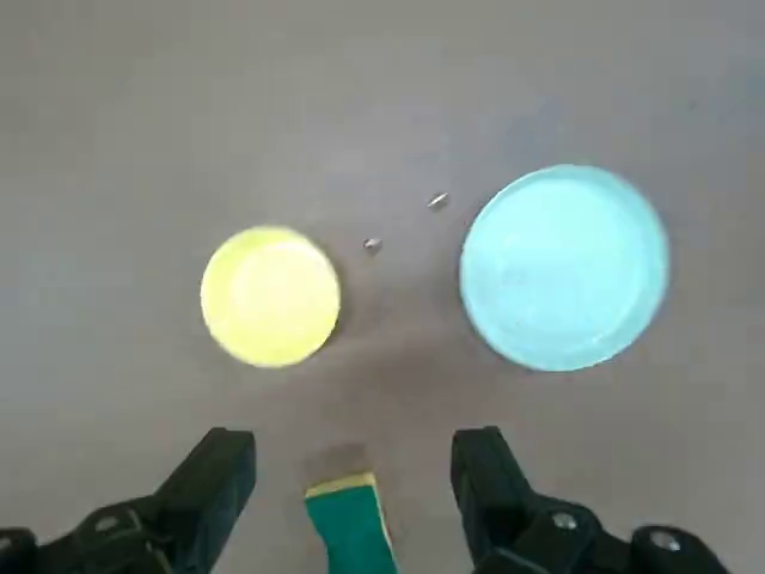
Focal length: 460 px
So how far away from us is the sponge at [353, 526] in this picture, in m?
~0.441 m

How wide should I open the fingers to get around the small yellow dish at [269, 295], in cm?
~12.4 cm

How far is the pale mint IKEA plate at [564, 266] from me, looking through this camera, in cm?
~42.8 cm

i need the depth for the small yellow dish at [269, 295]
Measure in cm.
~43.1 cm

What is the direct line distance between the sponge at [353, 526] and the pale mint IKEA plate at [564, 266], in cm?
~31.8 cm

